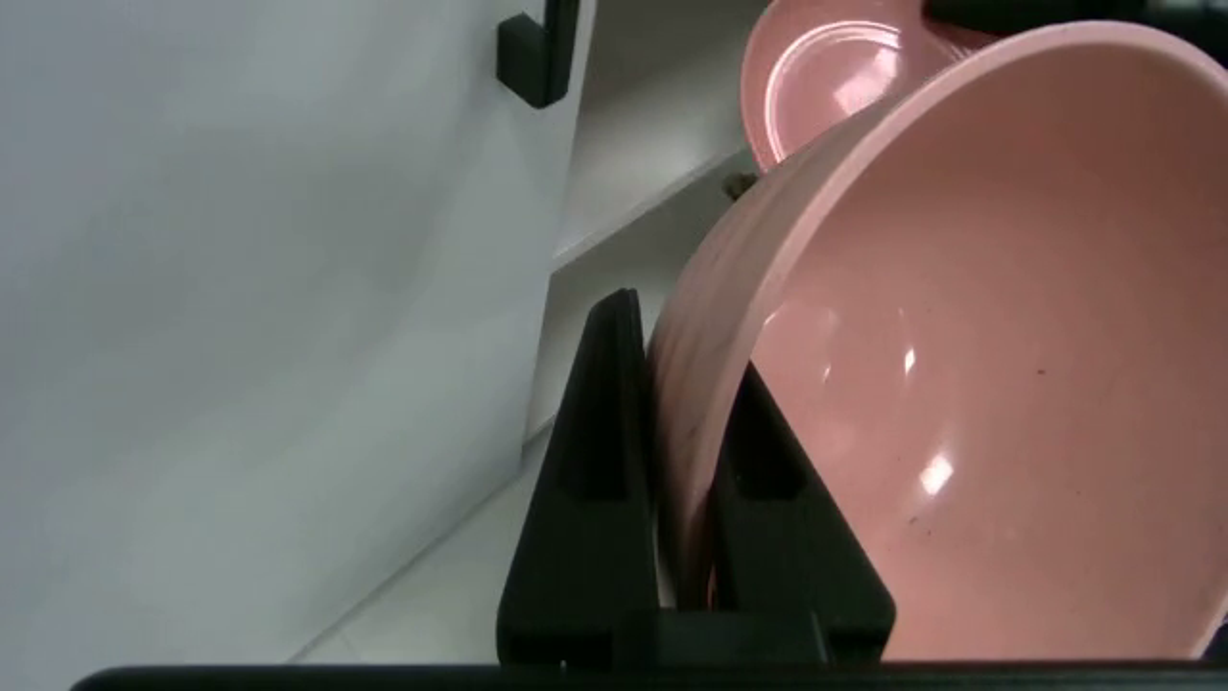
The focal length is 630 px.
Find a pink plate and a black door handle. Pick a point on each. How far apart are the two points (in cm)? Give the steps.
Pink plate: pixel (837, 50), depth ≈ 36.7 cm
Black door handle: pixel (534, 47), depth ≈ 19.1 cm
Difference in the image plane ≈ 17.6 cm
Depth difference = 36.7 - 19.1 = 17.6 cm
Total distance = √(difference in the image plane² + depth difference²) = √(17.6² + 17.6²) = 24.9 cm
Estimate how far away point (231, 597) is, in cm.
33.1
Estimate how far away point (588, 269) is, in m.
0.74
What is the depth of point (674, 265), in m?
0.77
